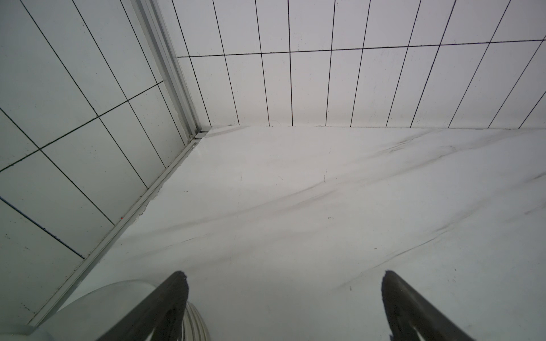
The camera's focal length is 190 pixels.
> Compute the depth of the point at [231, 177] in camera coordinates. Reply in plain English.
Depth: 31.3 cm.
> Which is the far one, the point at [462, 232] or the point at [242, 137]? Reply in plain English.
The farther one is the point at [242, 137].
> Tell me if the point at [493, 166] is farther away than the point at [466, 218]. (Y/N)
Y
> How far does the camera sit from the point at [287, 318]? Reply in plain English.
I'd estimate 17.0 cm.
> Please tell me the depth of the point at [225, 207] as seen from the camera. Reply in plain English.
Its depth is about 26.7 cm.
